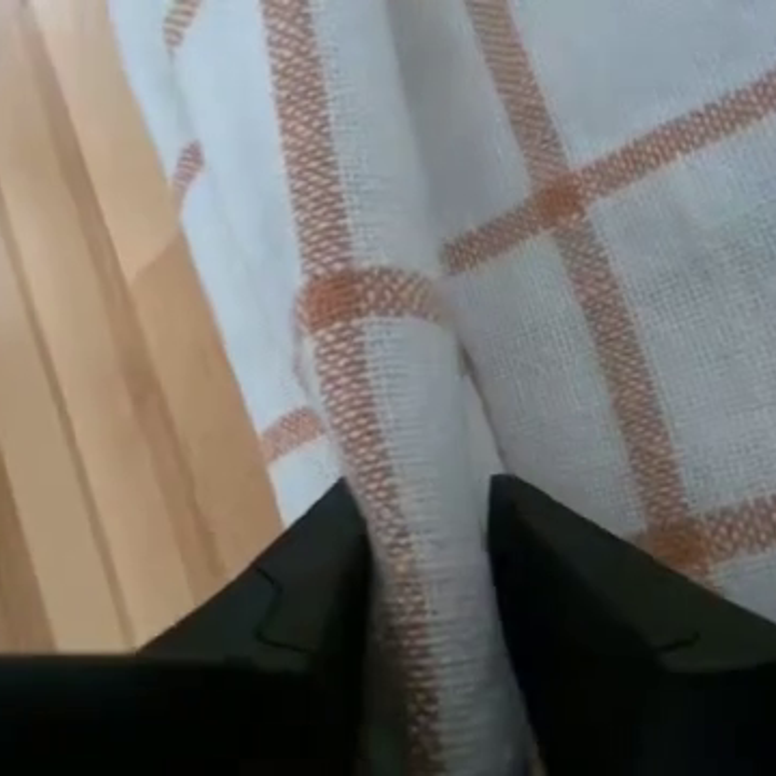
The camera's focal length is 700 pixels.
### In the wrist-mounted camera's picture, how far above or below the tool's aim does the towel @ 410,410 appear? I need it in centimeters. Round it.
Target offset 2 centimeters up.

### How far away does the towel @ 410,410 sit from the point where this was shot? I need it in centimeters. Round it.
Approximately 9 centimeters.

